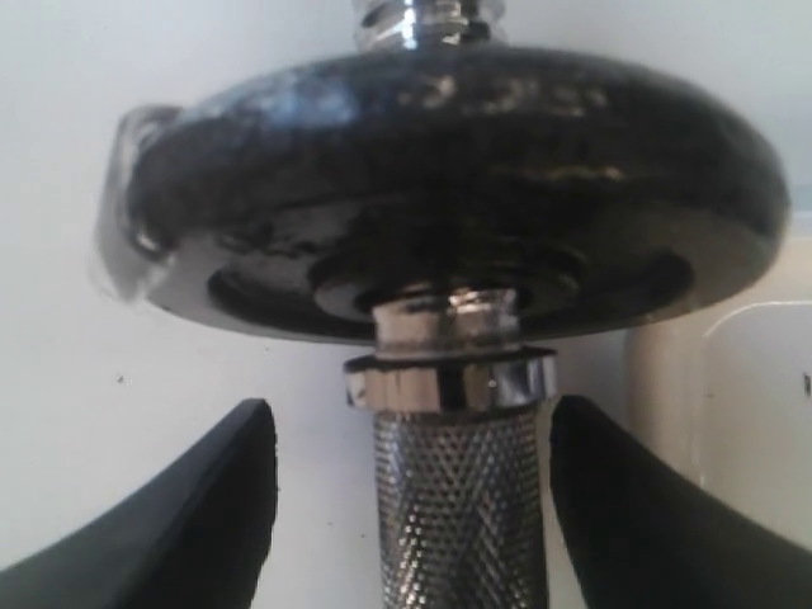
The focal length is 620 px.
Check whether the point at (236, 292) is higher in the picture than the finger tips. yep
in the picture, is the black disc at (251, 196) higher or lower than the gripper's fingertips higher
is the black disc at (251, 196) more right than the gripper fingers nope
